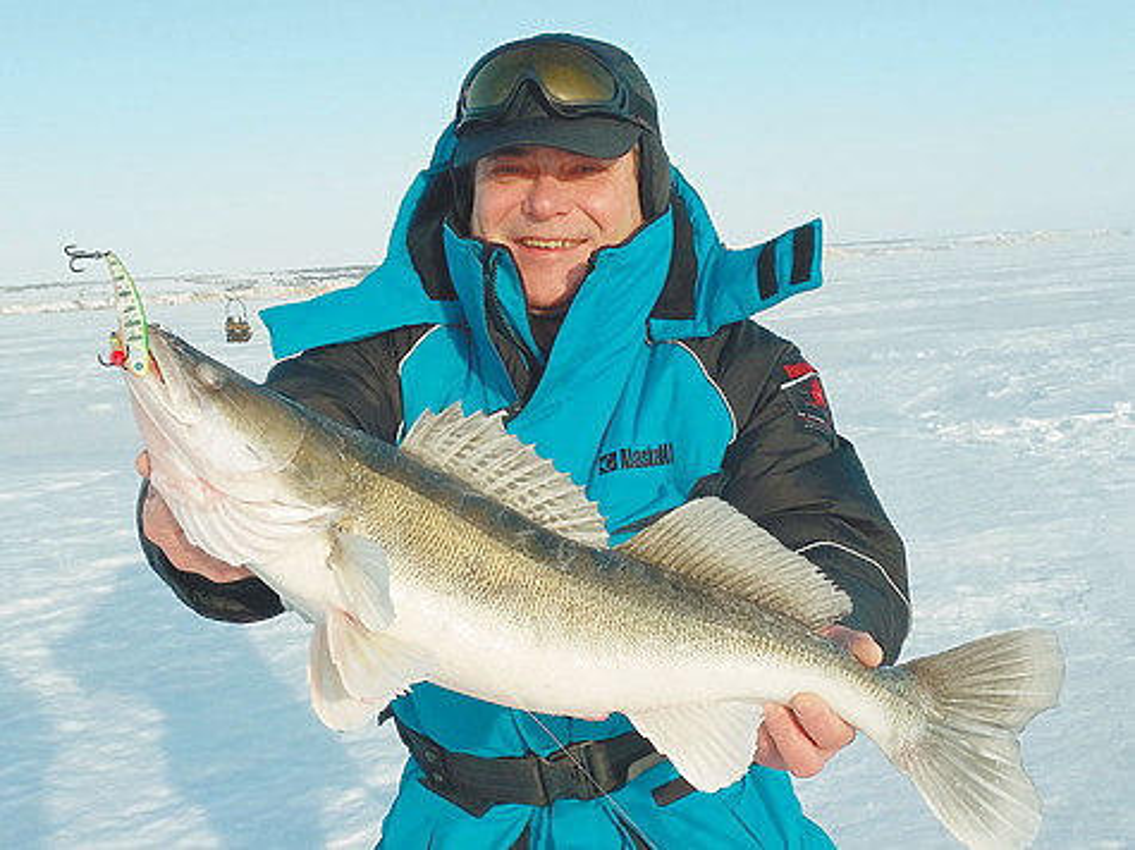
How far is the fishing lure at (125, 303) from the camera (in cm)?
184.9
